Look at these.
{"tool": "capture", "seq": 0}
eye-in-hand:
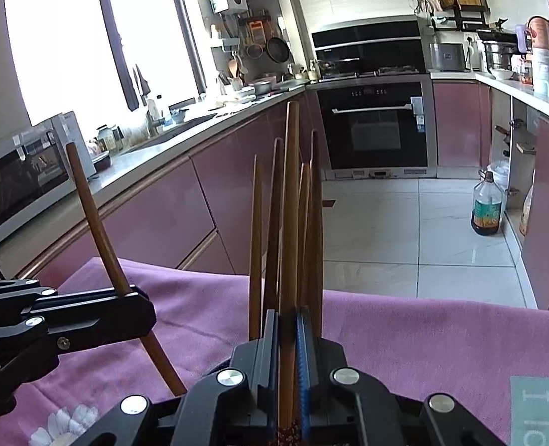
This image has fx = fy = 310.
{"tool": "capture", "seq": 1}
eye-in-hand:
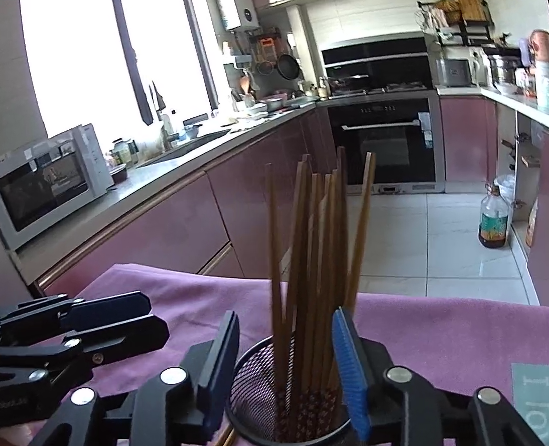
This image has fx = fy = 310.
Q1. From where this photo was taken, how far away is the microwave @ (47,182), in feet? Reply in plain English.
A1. Approximately 2.3 ft.

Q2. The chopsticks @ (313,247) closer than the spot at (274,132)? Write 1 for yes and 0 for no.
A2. 1

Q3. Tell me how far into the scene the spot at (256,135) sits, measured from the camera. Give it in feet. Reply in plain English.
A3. 4.7 ft from the camera.

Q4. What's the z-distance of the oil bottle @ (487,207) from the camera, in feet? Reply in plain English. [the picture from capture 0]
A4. Roughly 4.3 ft.

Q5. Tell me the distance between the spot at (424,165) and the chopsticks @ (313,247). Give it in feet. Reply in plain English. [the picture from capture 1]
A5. It's about 7.2 ft.

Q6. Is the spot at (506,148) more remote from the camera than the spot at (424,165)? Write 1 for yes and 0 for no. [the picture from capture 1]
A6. 0

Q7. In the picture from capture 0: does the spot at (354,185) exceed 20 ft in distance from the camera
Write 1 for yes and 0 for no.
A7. 0

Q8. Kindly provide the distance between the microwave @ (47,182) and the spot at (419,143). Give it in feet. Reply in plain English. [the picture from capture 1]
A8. It's about 7.1 ft.

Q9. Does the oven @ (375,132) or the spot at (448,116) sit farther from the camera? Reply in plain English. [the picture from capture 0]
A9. The oven @ (375,132).

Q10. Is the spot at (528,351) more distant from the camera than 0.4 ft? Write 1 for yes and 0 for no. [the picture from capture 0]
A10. 1

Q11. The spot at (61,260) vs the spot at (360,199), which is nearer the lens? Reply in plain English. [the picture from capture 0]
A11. Going with the spot at (61,260).

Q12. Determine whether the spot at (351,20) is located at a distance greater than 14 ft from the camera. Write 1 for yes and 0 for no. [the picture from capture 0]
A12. 0

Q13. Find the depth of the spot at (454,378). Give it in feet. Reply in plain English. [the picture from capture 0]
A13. Close to 0.6 ft.

